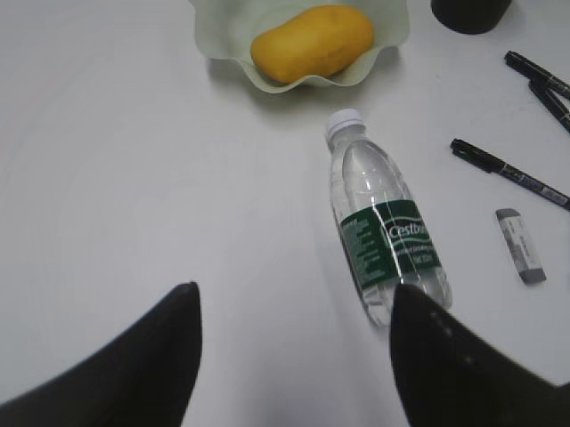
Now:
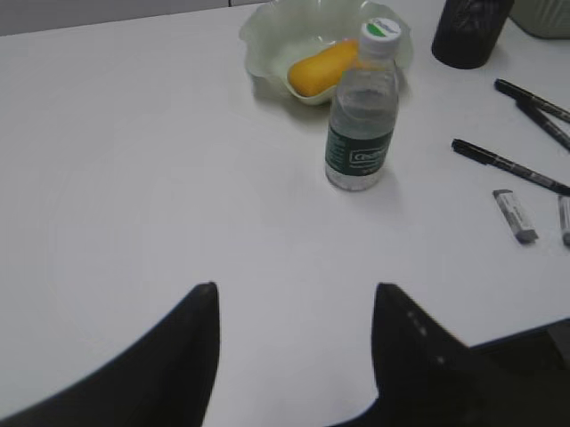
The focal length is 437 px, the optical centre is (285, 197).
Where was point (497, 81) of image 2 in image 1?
[508, 54]
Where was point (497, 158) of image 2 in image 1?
[504, 167]
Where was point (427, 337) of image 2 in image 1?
on the gripper
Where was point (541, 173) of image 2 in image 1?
[555, 188]
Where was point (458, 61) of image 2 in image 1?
[463, 24]
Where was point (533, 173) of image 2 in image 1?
[545, 188]
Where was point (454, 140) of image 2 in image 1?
[454, 141]
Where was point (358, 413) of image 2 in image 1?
out of view
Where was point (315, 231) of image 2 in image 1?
[285, 272]
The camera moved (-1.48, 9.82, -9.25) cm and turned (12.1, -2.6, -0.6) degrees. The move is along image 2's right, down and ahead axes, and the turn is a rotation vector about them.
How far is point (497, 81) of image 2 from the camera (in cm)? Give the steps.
Same point in image 1: (508, 54)
Lens distortion: small
With the camera's turn undone = (508, 54) rotated by (-12.1, 2.6, 0.6) degrees = (524, 151)
Shift in y = 151 − 81 = 70 px
Pixels from centre = 151 − 197 = -46 px
Depth = (focal length × move down − pixels from centre × move ahead) / shift = (437 × 9.82 − (-46) × (-9.25)) / 70 = (4291.34 − 425.5) / 70 = 3865.84 / 70 = 55.2 cm
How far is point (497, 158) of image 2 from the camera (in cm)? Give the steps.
Same point in image 1: (504, 167)
Lens distortion: small
With the camera's turn undone = (504, 167) rotated by (-12.1, 2.6, 0.6) degrees = (531, 263)
Shift in y = 263 − 158 = 105 px
Pixels from centre = 263 − 197 = 66 px
Depth = (focal length × move down − pixels from centre × move ahead) / shift = (437 × 9.82 − 66 × (-9.25)) / 105 = (4291.34 − (-610.5)) / 105 = 4901.84 / 105 = 46.7 cm
